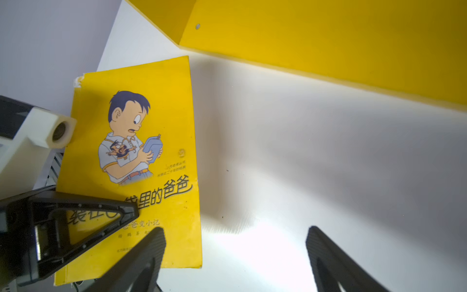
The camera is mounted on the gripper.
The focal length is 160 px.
[request] Moving forward 6 cm along where it's aimed, does the hand stay short of the yellow book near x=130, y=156? True or false?
[reply] True
[request] For the next grasp on the yellow book, shift left or shift right?
[reply] Left
